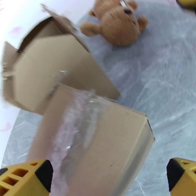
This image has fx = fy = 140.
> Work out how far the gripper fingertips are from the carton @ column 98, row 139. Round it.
5 centimeters
